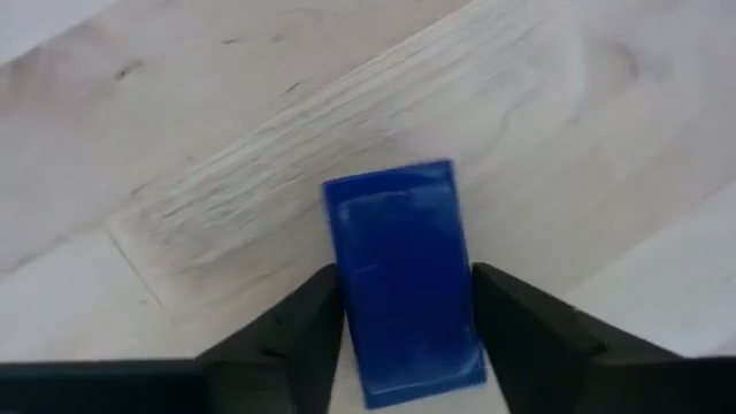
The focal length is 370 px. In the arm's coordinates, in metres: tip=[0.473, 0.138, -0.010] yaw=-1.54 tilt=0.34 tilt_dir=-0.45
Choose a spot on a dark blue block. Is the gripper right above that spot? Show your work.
Dark blue block: at (397, 231)
Spot straight below the gripper: (405, 275)
Offset right in the image ≈ -0.008 m
Offset up in the image ≈ 0.015 m
Image right, in the arm's axes = (cos(yaw), sin(yaw)) = (cos(-1.54), sin(-1.54)) = (0.031, -1.000)
Image up, in the arm's axes = (-sin(yaw), cos(yaw)) = (1.000, 0.031)
Move = offset right × image right + offset up × image up = -0.008 × (0.031, -1.000) + 0.015 × (1.000, 0.031) = (0.015, 0.008) m
New position = tip + move = (0.473, 0.138) + (0.015, 0.008) = (0.488, 0.146) m
Distance to move = √(0.015² + 0.008²) = 0.017 m
Lined up (within 0.02 m)? 0.017 < 0.02, so yes
